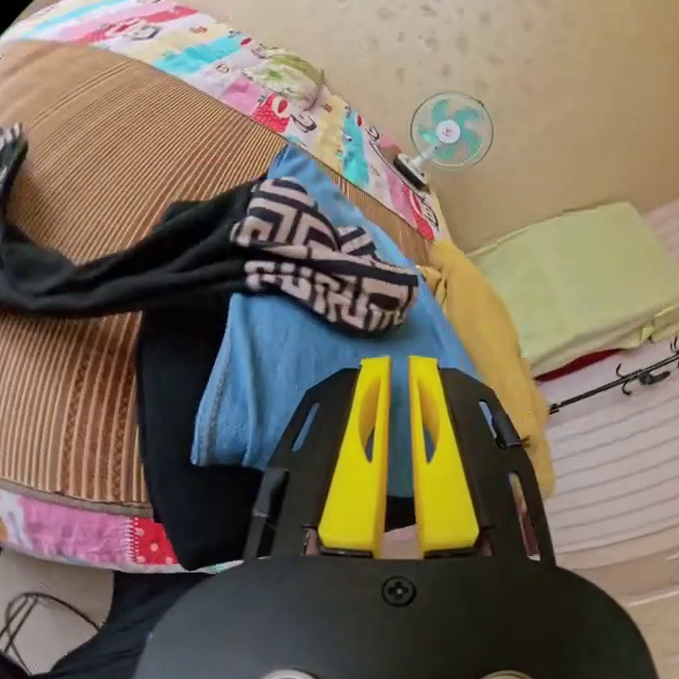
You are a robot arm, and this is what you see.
Q: How far back from the lens is the spot at <444, 201>? Tell me briefly.
A: The distance between the lens and the spot at <444, 201> is 139.1 cm.
Q: What's the distance to the spot at <430, 555> from the camera position? Tell me briefly.
A: The spot at <430, 555> has a depth from the camera of 5.1 cm.
Q: Quick one: depth of the spot at <386, 626>? Tell me briefly.
A: The spot at <386, 626> has a depth from the camera of 3.3 cm.
Q: Please determine how far apart the spot at <461, 521> and the spot at <444, 201> are. Tell me briefly.
A: The straight-line distance between the spot at <461, 521> and the spot at <444, 201> is 163.2 cm.
Q: Can you estimate how far the spot at <455, 191> is from the spot at <340, 523>? Tell me briefly.
A: A string stretched from the spot at <340, 523> to the spot at <455, 191> would measure 162.8 cm.
